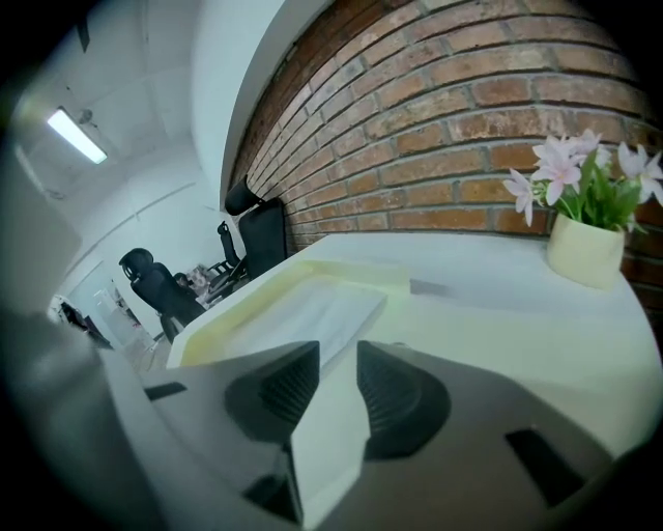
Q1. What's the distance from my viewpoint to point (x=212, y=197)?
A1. 237.2 cm

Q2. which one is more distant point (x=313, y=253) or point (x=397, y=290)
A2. point (x=313, y=253)

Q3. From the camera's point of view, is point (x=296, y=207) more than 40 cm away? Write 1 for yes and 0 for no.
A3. 1

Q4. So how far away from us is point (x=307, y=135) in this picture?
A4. 45.3 cm

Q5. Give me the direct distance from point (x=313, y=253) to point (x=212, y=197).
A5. 319.6 cm

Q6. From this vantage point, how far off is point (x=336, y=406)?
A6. 11.4 cm

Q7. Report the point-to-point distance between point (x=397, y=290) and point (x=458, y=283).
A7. 9.0 cm

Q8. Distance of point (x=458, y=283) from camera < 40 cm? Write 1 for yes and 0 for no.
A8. 1

